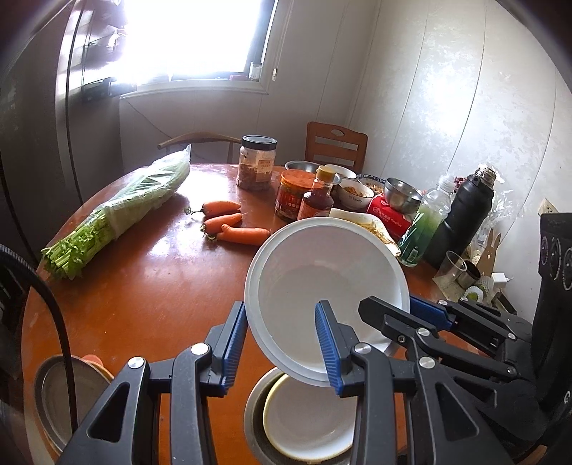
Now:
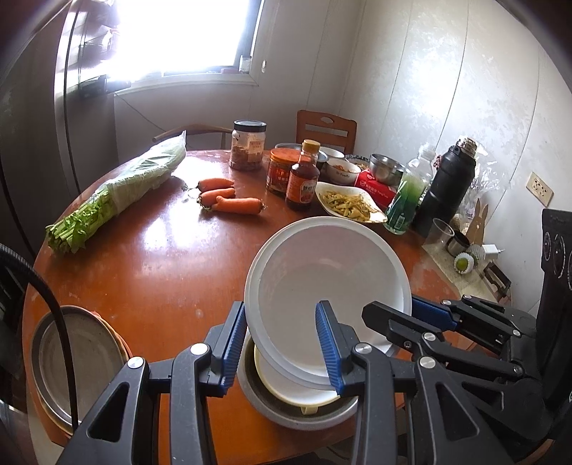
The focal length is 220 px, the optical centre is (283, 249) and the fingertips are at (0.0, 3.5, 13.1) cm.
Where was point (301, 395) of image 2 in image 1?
[305, 447]
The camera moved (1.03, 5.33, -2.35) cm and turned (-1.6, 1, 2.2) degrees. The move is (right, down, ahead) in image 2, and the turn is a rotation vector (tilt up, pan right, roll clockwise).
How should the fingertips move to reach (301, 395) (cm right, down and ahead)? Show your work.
Match in image 1: (305, 447)
Lens distortion: too large to triangulate
Depth by eye ≈ 18.4 cm
Right of the camera ≈ 1.8 cm
Down from the camera ≈ 14.5 cm
From the fingertips = (right, down, depth) - fingertips = (1.8, 14.5, 18.4) - (0.0, 3.5, 13.1) = (1.8, 11.0, 5.3) cm
Is that point where the fingertips would close? no
